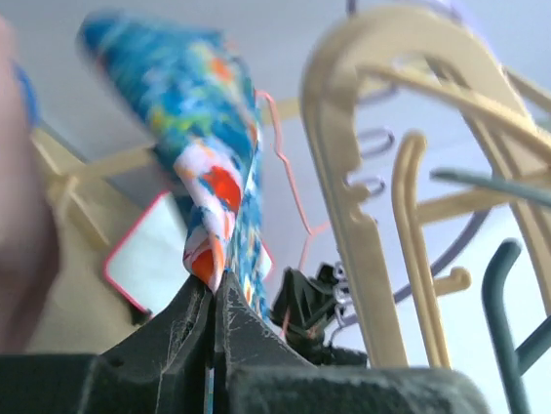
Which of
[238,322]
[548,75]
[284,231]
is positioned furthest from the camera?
[284,231]

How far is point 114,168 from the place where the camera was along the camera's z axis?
568 millimetres

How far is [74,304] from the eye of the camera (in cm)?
55.1

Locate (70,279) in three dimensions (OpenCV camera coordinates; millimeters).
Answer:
(-286, 102, 559)

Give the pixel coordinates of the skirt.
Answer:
(208,118)

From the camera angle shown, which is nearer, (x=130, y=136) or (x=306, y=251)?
(x=130, y=136)

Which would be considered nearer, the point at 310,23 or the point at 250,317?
the point at 250,317

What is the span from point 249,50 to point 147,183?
34.9 cm

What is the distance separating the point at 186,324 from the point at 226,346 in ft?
0.050

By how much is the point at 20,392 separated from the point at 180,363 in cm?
4.0

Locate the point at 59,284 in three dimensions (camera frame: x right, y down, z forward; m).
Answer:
(-0.287, 0.103, 0.531)

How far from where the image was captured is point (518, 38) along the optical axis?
0.740 m

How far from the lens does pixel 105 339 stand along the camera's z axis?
60.6 centimetres

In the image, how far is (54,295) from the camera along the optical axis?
513mm

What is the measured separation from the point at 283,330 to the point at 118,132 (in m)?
0.417

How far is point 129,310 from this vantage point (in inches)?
27.85

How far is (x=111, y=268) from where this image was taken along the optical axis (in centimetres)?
63.7

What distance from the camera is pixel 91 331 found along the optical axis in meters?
0.572
